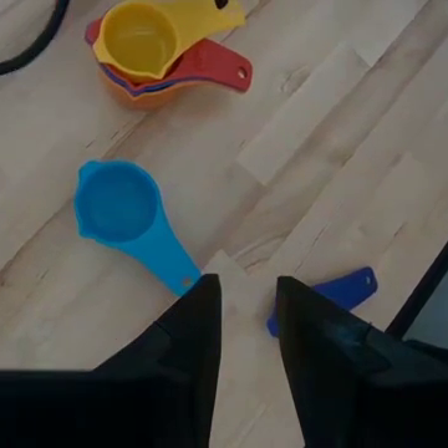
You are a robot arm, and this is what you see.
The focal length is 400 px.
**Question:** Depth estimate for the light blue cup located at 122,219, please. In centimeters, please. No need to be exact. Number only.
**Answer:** 36

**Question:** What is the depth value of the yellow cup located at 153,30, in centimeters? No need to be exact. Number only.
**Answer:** 35

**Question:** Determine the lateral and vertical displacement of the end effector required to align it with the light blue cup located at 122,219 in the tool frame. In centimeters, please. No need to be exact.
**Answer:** left by 10, then down by 6

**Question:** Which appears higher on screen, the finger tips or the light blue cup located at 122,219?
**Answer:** the light blue cup located at 122,219

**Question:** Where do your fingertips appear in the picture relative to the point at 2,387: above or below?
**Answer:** above

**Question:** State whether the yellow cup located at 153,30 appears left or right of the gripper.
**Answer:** left

